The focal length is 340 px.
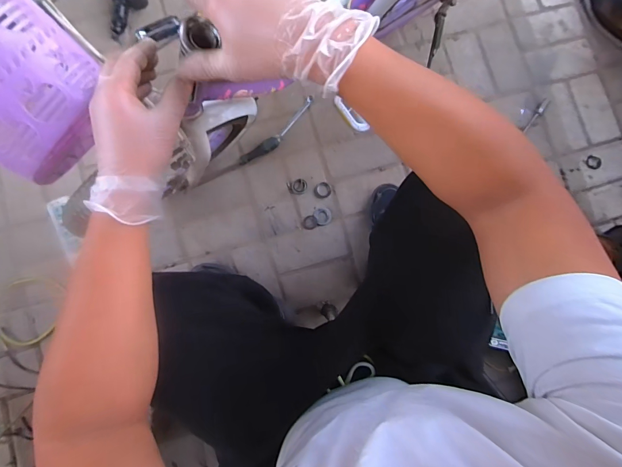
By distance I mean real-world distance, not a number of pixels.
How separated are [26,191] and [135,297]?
0.829m

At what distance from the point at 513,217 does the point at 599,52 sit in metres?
0.950

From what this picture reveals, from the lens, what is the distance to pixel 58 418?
10.72 inches

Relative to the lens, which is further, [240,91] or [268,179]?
[268,179]

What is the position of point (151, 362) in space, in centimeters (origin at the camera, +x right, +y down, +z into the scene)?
(-15.4, 12.5, 32.6)

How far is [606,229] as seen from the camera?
0.854 m

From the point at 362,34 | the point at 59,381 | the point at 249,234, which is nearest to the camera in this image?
the point at 362,34

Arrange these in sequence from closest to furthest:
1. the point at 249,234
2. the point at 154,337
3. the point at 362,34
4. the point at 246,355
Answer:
the point at 362,34, the point at 154,337, the point at 246,355, the point at 249,234

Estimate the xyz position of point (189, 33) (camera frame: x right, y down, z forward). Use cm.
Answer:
(-11.3, -18.6, 31.4)

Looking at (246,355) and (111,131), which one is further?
(246,355)

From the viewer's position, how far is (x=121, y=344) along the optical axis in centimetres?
29.8

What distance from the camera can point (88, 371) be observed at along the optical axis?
0.926ft

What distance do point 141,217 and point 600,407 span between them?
0.356 meters

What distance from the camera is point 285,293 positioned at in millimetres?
835

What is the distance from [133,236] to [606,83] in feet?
3.800

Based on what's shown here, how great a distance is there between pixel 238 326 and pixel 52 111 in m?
0.327

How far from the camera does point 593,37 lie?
875 mm

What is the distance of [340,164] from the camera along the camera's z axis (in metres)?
0.871

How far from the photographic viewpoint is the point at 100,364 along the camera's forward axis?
287 millimetres

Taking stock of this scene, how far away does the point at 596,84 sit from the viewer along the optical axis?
0.882 meters

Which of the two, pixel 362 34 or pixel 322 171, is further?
pixel 322 171

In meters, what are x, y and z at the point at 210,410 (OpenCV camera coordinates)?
(-0.135, 0.238, 0.453)

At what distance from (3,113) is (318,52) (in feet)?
0.943
